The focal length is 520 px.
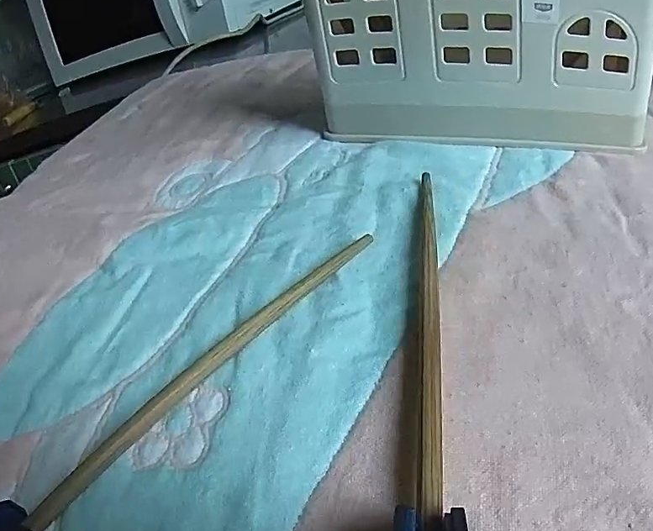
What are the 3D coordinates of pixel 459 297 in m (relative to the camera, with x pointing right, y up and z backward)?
(0.048, -0.011, -0.183)

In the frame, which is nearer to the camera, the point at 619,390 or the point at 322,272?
the point at 619,390

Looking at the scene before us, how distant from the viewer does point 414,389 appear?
0.510ft

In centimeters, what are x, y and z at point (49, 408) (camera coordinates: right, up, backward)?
(-11.8, -5.1, -18.8)

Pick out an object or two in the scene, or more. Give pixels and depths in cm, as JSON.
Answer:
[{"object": "holder", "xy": [475, 24], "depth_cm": 24.0}]

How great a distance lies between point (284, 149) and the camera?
0.318 meters

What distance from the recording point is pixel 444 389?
0.502 feet

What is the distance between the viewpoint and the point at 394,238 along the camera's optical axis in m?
0.220

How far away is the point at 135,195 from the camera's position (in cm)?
31.9

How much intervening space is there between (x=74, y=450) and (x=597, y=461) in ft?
0.585

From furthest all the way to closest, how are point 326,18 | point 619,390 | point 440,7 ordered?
point 326,18
point 440,7
point 619,390

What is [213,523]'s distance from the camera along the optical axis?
0.440ft

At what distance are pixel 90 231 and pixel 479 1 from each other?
250 mm

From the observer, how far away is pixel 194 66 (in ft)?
2.243

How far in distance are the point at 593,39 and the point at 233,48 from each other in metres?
0.645

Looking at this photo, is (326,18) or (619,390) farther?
(326,18)

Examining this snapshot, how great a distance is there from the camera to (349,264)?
0.692 ft
